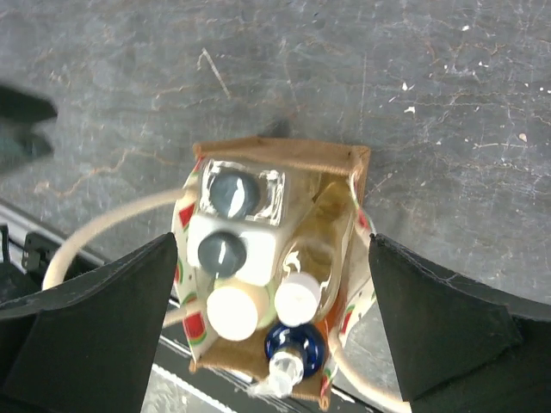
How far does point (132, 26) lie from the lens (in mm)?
430

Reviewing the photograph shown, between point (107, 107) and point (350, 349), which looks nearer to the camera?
point (350, 349)

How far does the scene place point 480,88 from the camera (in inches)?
13.17

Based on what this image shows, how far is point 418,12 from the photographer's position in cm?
33.8

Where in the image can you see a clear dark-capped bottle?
[232, 191]

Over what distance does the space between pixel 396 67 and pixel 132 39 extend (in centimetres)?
33.2

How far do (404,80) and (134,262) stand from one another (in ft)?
1.118

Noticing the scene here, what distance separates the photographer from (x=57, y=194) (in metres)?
0.517

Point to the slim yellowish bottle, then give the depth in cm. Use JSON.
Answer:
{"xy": [301, 293], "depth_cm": 23.6}

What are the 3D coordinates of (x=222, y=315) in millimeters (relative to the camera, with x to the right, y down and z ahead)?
(-44, 90, 282)

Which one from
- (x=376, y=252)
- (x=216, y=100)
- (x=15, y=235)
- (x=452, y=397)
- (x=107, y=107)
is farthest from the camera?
(x=15, y=235)

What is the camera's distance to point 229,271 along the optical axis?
0.812 feet

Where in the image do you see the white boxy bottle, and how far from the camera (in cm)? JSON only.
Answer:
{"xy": [228, 249], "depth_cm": 24.5}

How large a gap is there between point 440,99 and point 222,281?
285 millimetres

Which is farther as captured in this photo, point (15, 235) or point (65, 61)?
point (15, 235)

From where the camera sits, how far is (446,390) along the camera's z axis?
84 mm

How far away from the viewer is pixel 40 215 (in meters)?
0.534

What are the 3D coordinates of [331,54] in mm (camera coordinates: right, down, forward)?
(61, -169, 369)

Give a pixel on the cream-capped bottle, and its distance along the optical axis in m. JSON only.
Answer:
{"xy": [232, 311], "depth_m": 0.278}

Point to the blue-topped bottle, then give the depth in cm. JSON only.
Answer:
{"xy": [294, 344], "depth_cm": 28.6}

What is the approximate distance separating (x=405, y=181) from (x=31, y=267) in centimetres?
55.5

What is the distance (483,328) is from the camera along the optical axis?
0.225 feet
